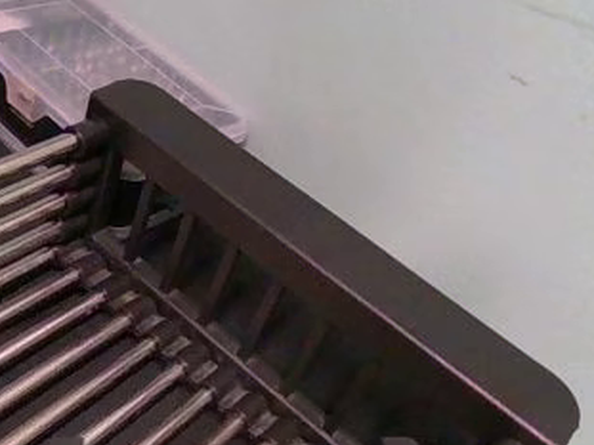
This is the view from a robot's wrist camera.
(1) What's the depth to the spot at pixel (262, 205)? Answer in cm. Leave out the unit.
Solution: 29
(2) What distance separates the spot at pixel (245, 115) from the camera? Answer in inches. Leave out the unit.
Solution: 16
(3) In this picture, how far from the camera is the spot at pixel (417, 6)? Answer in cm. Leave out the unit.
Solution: 33
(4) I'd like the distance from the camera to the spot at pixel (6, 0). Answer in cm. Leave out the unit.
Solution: 41
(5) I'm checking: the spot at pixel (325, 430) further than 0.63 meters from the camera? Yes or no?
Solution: no
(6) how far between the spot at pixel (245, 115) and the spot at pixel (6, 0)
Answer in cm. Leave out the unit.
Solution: 15
